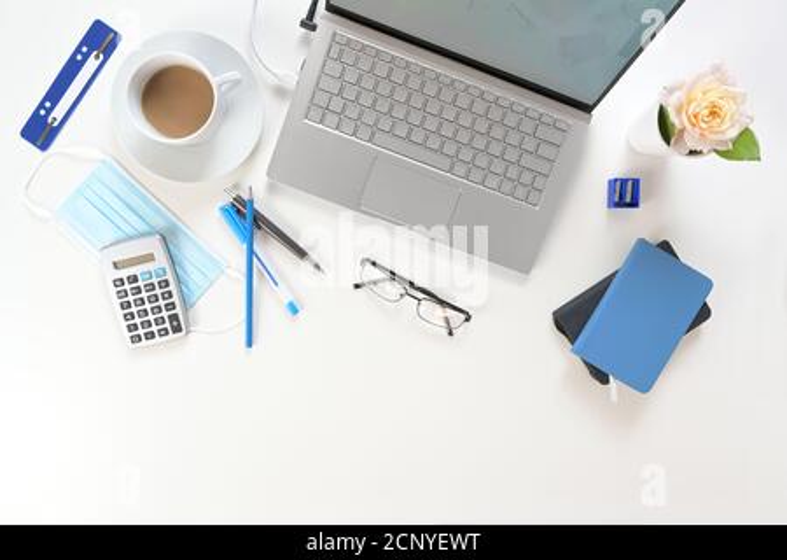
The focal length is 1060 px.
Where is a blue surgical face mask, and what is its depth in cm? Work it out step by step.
Position in the image: (128, 221)
Endpoints: (39, 167), (219, 277)
Span in the image = √((219 − 39)² + (277 − 167)²) = 211 px
Actual span ≈ 22.7 cm
Distance from the camera = focal length × actual span ÷ span in the image = 1060 × 22.7 ÷ 211 = 114.0 cm
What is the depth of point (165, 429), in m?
1.154
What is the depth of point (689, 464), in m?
1.191
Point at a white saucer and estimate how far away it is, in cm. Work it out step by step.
Position in the image: (224, 137)
Endpoints: (182, 32), (205, 179)
Span in the image = √((205 − 182)² + (179 − 32)²) = 149 px
Actual span ≈ 15.8 cm
Distance from the camera = focal length × actual span ÷ span in the image = 1060 × 15.8 ÷ 149 = 112.4 cm
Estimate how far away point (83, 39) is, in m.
1.133
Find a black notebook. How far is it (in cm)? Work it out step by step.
Position in the image: (590, 303)
Endpoints: (555, 326), (705, 303)
Span in the image = √((705 − 555)² + (326 − 303)²) = 152 px
Actual span ≈ 16.5 cm
Distance from the camera = focal length × actual span ÷ span in the image = 1060 × 16.5 ÷ 152 = 115.1 cm
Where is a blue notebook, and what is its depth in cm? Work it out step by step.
Position in the image: (642, 317)
Endpoints: (607, 371), (679, 261)
Span in the image = √((679 − 607)² + (371 − 261)²) = 131 px
Actual span ≈ 14.1 cm
Distance from the camera = focal length × actual span ÷ span in the image = 1060 × 14.1 ÷ 131 = 114.1 cm
